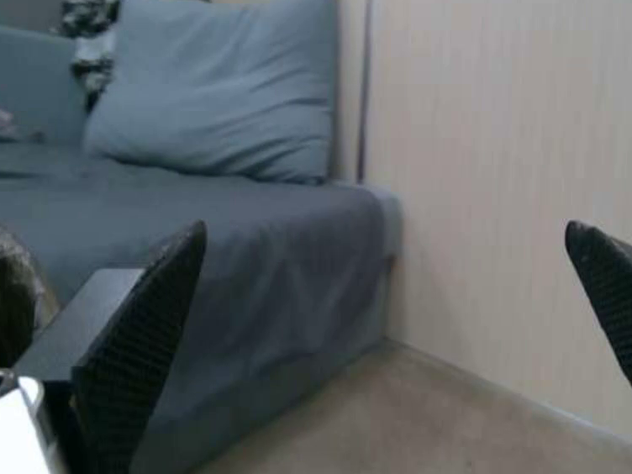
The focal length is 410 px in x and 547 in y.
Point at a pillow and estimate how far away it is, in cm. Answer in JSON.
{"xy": [223, 89], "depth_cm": 100.5}
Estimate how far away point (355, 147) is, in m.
1.10
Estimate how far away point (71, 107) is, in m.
1.42
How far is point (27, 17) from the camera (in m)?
1.44
